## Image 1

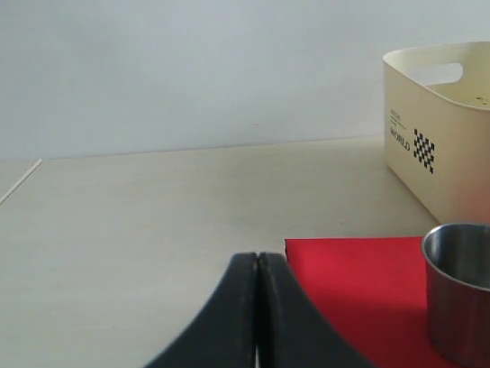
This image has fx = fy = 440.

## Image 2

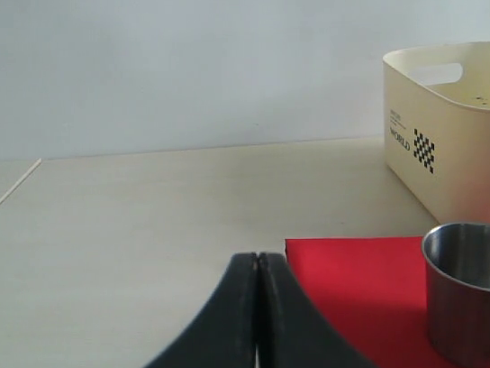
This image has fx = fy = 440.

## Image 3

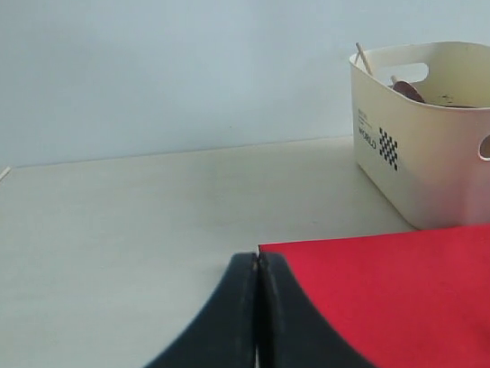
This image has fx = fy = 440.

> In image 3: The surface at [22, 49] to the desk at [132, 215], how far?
28.0 centimeters
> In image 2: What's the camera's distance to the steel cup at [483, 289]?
27.3 centimeters
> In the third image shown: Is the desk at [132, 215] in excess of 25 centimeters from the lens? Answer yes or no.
yes
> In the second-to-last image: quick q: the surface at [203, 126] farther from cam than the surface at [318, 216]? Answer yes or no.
yes
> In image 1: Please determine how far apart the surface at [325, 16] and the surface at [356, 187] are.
23.4 centimeters
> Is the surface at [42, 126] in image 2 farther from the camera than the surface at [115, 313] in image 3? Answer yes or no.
yes
